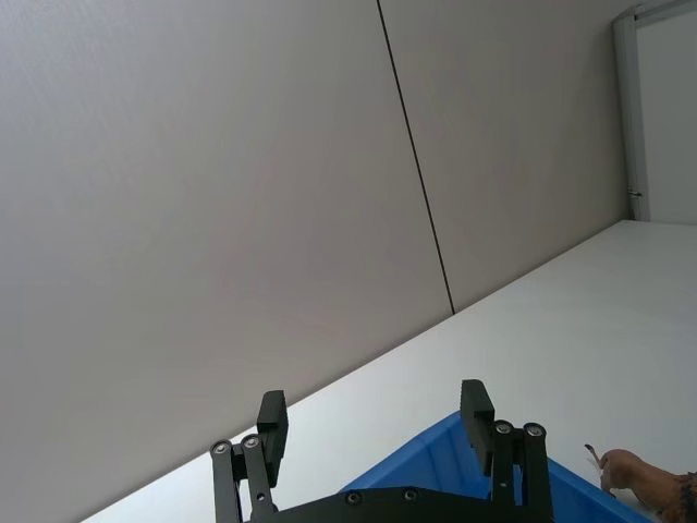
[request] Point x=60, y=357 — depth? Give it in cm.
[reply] Its depth is about 43.2 cm.
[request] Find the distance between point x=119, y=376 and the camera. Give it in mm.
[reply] Depth: 459 mm.
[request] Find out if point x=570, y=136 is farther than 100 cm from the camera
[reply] no
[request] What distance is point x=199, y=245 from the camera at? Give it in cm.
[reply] Roughly 48.3 cm from the viewpoint.
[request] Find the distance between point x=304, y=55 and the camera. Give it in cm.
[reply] It's about 50.6 cm away.
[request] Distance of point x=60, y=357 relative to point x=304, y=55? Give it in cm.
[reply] Approximately 42.4 cm.
